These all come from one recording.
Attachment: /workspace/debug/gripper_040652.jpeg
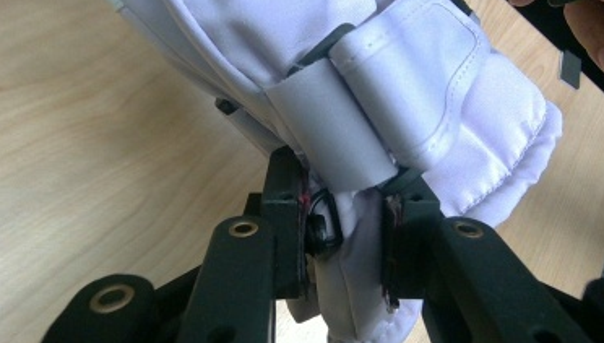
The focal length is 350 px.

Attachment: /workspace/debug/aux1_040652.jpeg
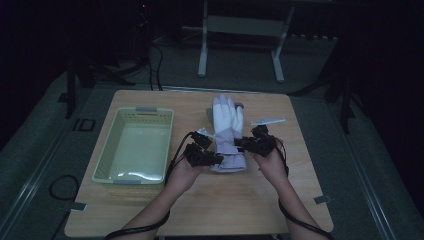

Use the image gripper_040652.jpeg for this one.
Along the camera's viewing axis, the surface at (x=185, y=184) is 189 millimetres out.
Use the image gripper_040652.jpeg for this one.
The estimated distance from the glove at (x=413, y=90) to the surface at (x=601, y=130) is 352 millimetres.
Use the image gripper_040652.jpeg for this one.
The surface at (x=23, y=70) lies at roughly 183 millimetres from the camera.
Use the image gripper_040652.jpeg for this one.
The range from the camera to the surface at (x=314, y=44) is 80 millimetres.
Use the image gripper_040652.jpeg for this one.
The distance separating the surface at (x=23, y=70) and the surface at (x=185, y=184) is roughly 104 millimetres.
